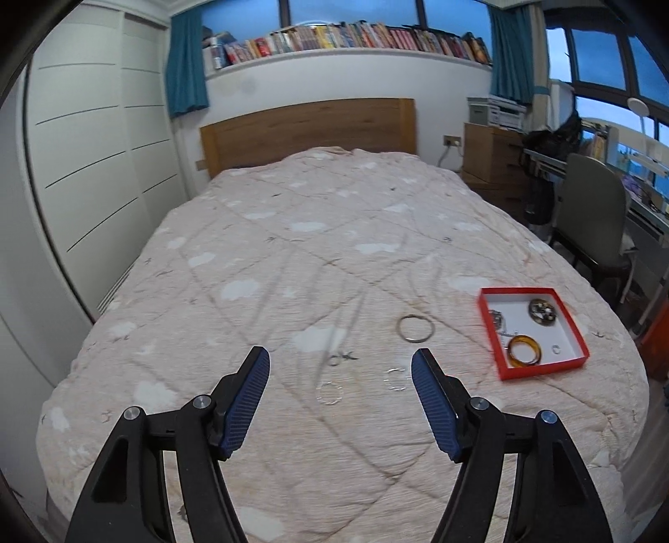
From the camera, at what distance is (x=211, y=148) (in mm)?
1542

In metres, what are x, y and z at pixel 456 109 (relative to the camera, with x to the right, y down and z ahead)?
(0.922, -1.380, 1.532)

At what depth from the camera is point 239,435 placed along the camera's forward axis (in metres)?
0.071

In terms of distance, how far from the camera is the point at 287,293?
56.6cm

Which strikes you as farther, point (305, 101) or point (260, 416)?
point (305, 101)

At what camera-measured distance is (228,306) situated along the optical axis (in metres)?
0.549

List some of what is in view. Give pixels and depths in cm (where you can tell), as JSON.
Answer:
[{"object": "thin metal bangle", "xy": [415, 328]}, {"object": "small ring", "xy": [555, 349]}, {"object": "wooden headboard", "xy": [307, 130], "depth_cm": 156.3}, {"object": "amber bangle", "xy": [525, 350]}, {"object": "silver chain", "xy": [498, 320]}, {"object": "quilted bed", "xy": [335, 251], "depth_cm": 70.3}]

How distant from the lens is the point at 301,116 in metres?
1.505

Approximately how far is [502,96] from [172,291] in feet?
8.082

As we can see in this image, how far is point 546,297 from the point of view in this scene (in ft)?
1.505

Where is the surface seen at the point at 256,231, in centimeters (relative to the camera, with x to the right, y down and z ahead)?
(-29.0, -18.6, 85.6)

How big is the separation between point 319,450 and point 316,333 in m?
0.217

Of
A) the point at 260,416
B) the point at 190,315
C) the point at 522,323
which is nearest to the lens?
the point at 260,416

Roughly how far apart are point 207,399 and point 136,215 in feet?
5.164

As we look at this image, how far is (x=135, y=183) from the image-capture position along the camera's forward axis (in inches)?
41.91

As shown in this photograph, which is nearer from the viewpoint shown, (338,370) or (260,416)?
(260,416)

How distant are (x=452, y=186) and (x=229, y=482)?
129.4 cm

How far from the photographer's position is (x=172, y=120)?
4.500 ft
